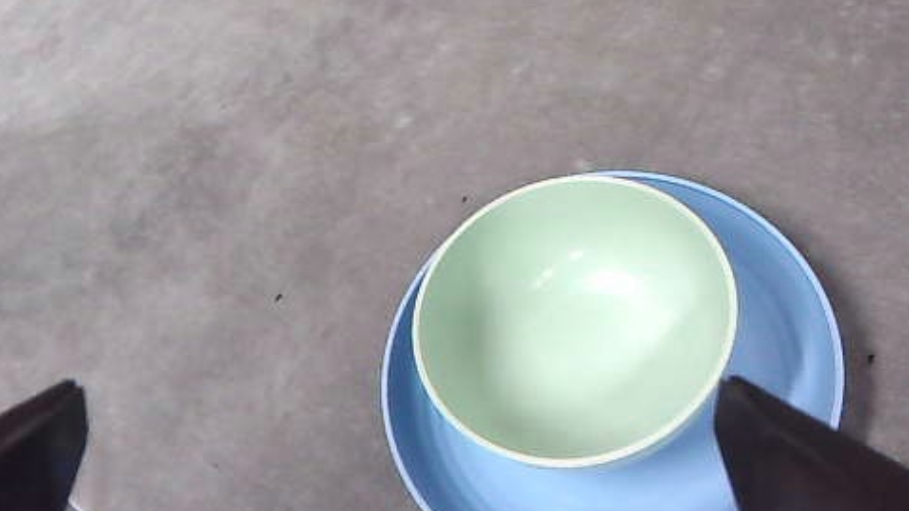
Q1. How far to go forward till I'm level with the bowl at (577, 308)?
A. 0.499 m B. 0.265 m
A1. B. 0.265 m

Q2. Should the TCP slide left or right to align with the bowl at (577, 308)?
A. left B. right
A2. B. right

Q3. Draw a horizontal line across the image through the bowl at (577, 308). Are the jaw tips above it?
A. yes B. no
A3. B. no

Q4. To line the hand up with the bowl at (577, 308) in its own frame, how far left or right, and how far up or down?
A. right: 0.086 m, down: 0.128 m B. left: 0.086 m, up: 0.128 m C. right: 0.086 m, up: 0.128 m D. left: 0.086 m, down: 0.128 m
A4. A. right: 0.086 m, down: 0.128 m

